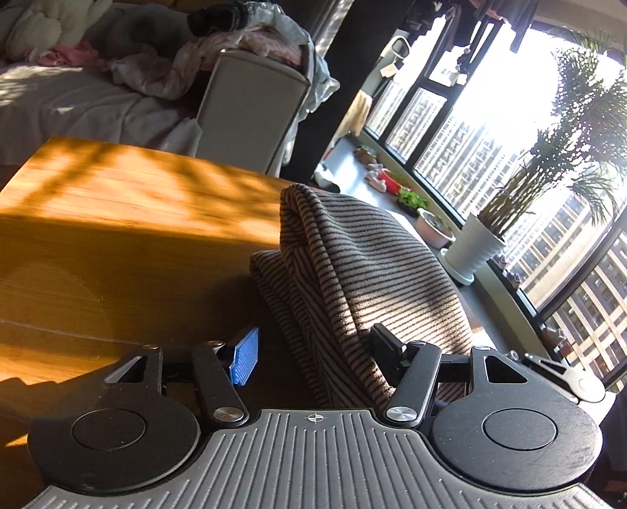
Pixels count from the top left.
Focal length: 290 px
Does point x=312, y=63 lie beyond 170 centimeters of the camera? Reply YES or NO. NO
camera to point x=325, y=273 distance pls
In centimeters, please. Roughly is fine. 16 centimeters
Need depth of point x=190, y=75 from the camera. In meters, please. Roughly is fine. 0.60 meters
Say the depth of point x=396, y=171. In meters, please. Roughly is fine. 2.90 meters
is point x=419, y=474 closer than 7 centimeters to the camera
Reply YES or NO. YES
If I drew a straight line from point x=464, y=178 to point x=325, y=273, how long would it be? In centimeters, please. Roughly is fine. 260 centimeters
